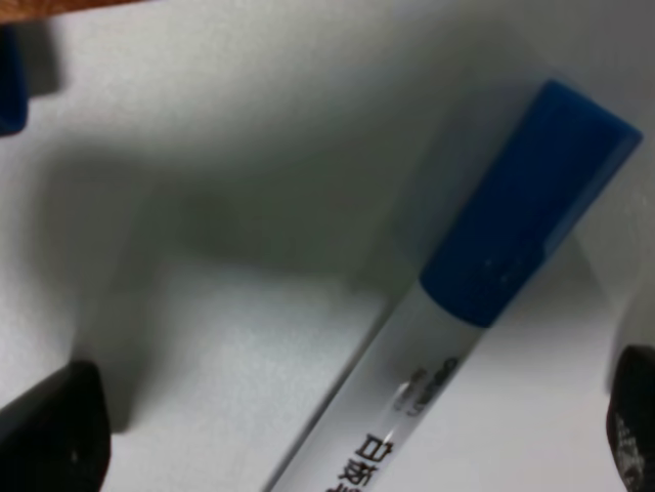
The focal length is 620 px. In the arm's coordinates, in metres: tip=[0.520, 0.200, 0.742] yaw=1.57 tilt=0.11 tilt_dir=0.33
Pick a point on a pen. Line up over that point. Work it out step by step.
Pen: pixel (450, 339)
Spot straight below the gripper: (349, 401)
Offset right in the picture ≈ 0.016 m
Offset up in the picture ≈ 0.023 m
Picture right, in the arm's axes = (cos(yaw), sin(yaw)) = (cos(1.57), sin(1.57)) = (0.001, 1.000)
Picture up, in the arm's axes = (-sin(yaw), cos(yaw)) = (-1.000, 0.001)
Move = offset right · picture right + offset up · picture up = 0.016 · (0.001, 1.000) + 0.023 · (-1.000, 0.001) = (-0.023, 0.016) m
Target = tip + move = (0.520, 0.200) + (-0.023, 0.016) = (0.497, 0.216) m
Length of the move = √((-0.023)² + 0.016²) = 0.028 m
Lined up to begin with (within 0.02 m)? 0.028 ≥ 0.02, so no
